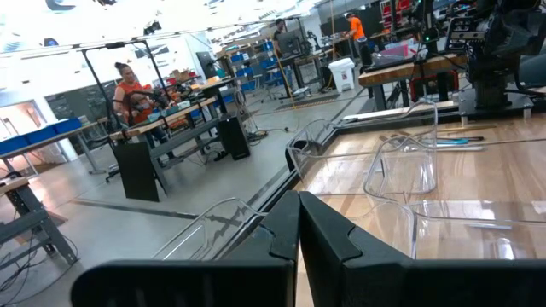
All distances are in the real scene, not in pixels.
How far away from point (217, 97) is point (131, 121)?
1374 mm

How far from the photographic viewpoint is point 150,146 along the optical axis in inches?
139.68

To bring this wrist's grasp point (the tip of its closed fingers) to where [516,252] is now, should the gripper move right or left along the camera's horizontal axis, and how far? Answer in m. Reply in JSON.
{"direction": "right", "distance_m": 0.248}

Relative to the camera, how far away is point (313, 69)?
5807 millimetres

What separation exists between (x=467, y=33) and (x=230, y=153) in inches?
142.07

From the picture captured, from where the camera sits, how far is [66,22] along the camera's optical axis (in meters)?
3.994

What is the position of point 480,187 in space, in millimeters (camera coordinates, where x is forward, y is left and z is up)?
(407, -306, -47)

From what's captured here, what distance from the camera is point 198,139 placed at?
451.2 centimetres

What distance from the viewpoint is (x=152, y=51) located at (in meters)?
4.676

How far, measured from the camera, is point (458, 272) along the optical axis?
35 millimetres

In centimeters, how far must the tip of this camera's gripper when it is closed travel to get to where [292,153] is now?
44.2

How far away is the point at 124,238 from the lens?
8.786ft

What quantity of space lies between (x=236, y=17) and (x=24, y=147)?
4.041 m

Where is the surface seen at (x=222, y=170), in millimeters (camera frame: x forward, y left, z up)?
(3577, 679, -197)

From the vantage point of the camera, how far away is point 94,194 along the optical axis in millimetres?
4314

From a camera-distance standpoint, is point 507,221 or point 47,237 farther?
point 47,237

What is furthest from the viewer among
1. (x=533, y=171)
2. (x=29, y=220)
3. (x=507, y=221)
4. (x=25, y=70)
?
(x=25, y=70)

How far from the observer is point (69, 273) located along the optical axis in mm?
2369

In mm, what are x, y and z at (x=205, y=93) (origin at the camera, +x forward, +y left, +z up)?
(4286, 1080, 969)

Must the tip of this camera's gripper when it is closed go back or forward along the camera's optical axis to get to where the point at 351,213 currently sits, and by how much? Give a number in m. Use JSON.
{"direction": "forward", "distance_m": 0.336}

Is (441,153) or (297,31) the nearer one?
(441,153)

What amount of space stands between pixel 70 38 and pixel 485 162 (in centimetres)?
523.3

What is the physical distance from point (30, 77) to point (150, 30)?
74.86 inches

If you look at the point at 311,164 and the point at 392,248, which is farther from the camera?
the point at 311,164

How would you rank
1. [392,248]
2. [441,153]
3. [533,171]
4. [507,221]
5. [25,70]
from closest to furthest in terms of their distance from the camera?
[392,248] → [507,221] → [533,171] → [441,153] → [25,70]

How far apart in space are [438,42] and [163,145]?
3062 mm

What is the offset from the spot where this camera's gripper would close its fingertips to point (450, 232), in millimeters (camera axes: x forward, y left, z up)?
(235, -210, -77)
